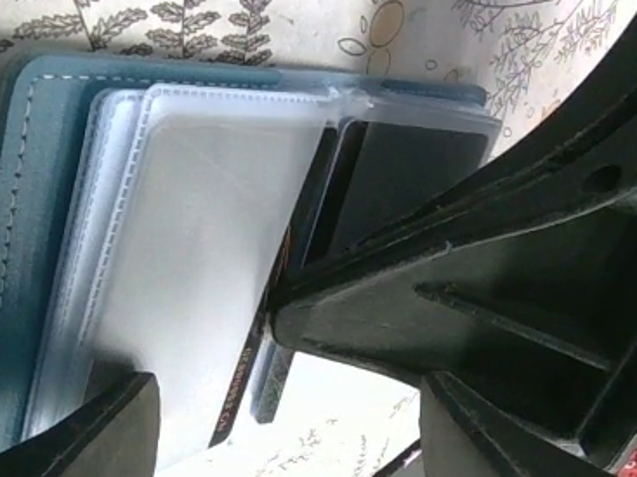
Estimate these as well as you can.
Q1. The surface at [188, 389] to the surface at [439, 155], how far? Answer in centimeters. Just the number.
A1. 9.3

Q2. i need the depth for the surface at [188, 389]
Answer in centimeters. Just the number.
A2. 16.2

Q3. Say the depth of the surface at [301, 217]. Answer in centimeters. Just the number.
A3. 16.7

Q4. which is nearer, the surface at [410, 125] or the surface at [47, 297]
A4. surface at [47, 297]

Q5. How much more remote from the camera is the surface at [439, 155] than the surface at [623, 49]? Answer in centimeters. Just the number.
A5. 2.7

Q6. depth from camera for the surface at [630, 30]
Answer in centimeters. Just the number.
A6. 17.9

